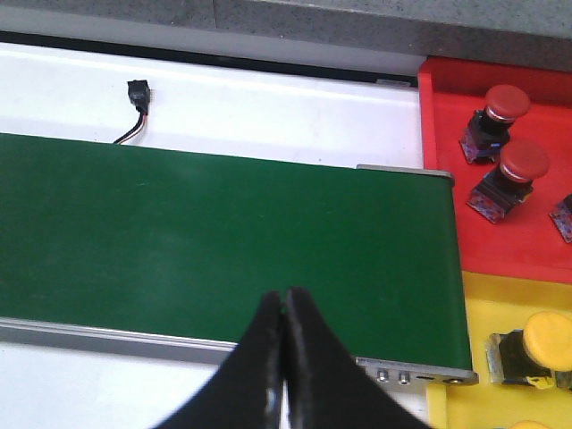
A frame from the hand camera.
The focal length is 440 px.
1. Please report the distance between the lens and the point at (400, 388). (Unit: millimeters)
Close to 336 mm.
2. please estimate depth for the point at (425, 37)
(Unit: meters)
Roughly 0.430 m.
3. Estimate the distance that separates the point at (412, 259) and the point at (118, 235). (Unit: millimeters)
Best guess: 212 mm.
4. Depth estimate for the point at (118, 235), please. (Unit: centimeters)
About 31.9 cm from the camera.
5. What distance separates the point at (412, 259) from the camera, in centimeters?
Estimated at 31.6 cm.
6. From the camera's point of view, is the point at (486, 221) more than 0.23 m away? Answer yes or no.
yes
